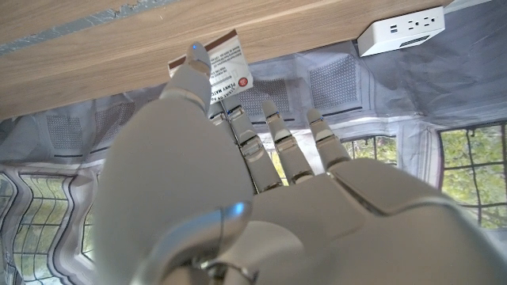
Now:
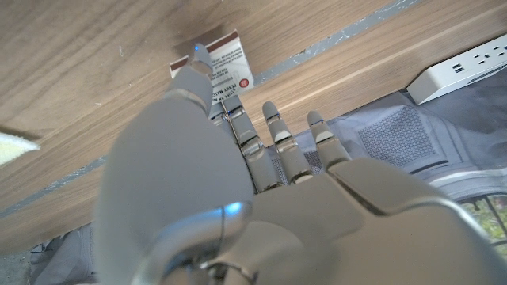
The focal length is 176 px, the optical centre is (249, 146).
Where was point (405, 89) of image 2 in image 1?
[356, 40]
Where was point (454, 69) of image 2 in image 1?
[390, 29]
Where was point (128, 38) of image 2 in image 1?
out of view
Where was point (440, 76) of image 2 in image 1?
[379, 32]
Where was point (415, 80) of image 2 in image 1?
[364, 32]
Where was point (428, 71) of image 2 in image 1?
[374, 25]
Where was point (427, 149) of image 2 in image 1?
[352, 95]
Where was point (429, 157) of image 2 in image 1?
[352, 102]
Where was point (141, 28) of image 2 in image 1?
out of view
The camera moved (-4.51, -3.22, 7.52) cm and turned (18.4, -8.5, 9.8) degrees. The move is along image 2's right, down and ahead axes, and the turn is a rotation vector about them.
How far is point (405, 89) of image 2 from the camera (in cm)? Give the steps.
Same point in image 1: (356, 40)
Lens distortion: small, but non-square pixels can throw off triangulation
Depth by eye ≈ 41.1 cm
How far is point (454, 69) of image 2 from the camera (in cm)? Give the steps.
Same point in image 1: (390, 29)
Lens distortion: small, but non-square pixels can throw off triangulation
Depth by eye ≈ 32.5 cm
